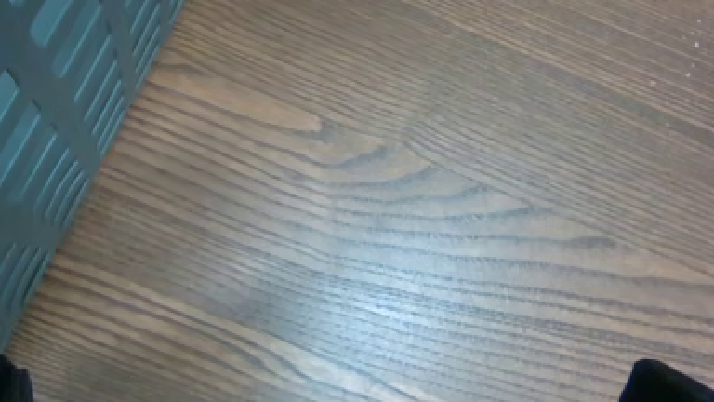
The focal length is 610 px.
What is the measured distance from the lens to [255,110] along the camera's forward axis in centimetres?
33.7

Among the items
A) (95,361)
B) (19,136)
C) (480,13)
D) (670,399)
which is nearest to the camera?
(670,399)

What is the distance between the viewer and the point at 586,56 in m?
0.389

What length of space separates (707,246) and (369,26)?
0.803 feet

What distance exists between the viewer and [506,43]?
1.243ft

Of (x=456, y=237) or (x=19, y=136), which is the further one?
(x=456, y=237)

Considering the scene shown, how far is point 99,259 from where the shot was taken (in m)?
0.306

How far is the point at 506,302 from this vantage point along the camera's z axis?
35.0 cm

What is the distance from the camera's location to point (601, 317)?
0.360 meters

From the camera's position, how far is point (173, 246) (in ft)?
1.033

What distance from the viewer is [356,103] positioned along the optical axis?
35.1 cm

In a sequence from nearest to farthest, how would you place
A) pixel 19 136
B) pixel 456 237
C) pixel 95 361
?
1. pixel 19 136
2. pixel 95 361
3. pixel 456 237

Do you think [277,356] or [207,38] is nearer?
[277,356]

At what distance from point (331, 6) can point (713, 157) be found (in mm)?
257

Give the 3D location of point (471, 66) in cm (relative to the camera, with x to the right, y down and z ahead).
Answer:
(6.9, -8.2, 37.1)

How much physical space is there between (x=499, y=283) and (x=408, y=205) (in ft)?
0.222

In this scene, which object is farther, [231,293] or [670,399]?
[231,293]

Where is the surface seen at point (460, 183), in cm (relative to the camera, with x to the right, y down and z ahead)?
(5.9, -1.1, 35.6)

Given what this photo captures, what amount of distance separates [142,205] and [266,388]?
0.380 feet

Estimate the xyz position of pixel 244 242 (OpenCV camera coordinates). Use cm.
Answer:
(-6.1, 2.2, 32.4)

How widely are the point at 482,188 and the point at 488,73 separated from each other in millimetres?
72

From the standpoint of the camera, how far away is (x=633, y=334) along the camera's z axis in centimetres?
36.3

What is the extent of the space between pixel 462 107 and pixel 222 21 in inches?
5.91
